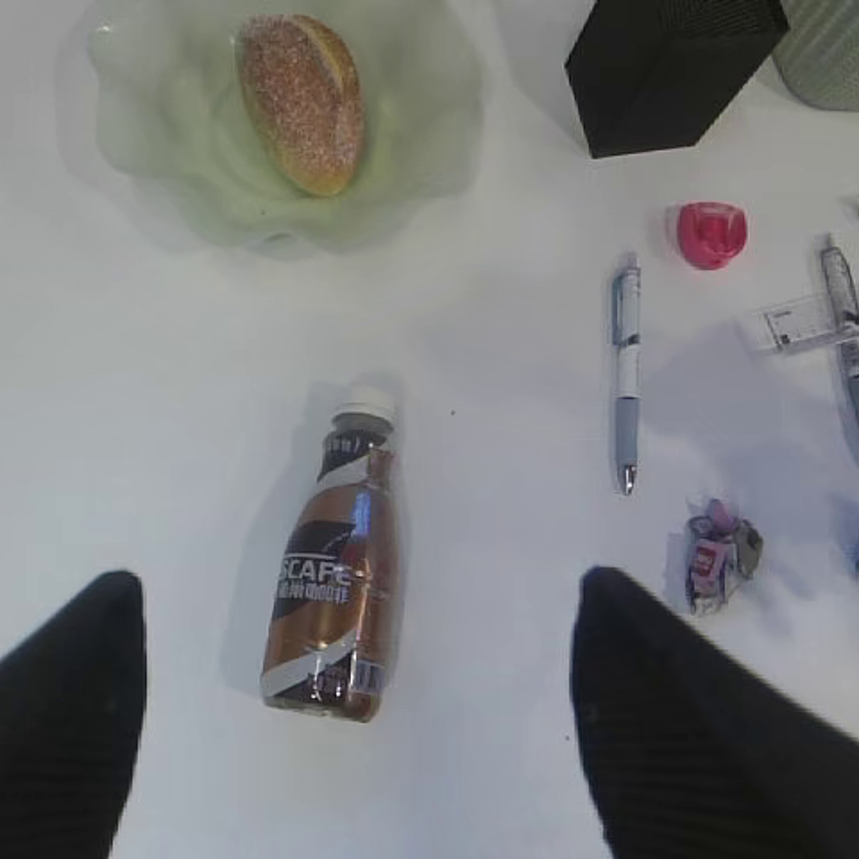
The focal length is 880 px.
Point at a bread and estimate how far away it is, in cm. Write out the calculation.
Position in the image: (296, 67)
Opposite edges: (248, 113), (360, 95)
Apparent size = √((360 - 248)² + (113 - 95)²) = 113 px
True size ≈ 6.4 cm
Distance from the camera = focal length · true size / apparent size = 880 · 6.4 / 113 = 49.8 cm
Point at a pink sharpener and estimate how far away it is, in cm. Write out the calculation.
Position in the image: (709, 228)
Opposite edges: (712, 203), (712, 269)
Apparent size = 269 - 203 = 66 px
True size ≈ 4.0 cm
Distance from the camera = focal length · true size / apparent size = 880 · 4.0 / 66 = 53.3 cm
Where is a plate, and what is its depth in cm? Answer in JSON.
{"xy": [176, 133], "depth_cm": 52.6}
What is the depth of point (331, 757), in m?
0.441
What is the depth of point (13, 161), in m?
0.519
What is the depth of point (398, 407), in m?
0.498
